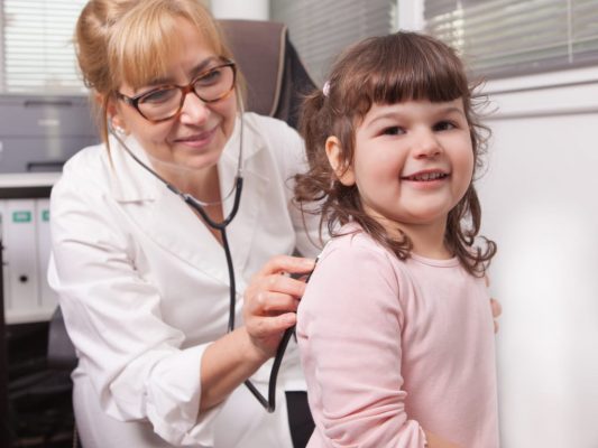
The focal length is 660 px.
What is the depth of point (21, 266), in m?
1.79
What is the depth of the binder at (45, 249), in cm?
180.4
